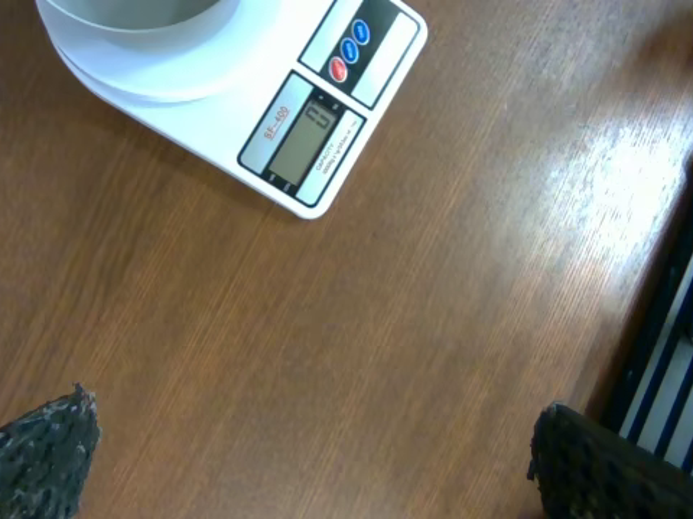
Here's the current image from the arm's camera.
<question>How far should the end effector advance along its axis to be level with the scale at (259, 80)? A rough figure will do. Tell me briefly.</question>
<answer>The approach depth from the fingertips to the scale at (259, 80) is about 23 cm.</answer>
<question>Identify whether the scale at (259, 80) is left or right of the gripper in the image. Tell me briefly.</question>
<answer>From the hand's current position, the scale at (259, 80) is to the left.</answer>
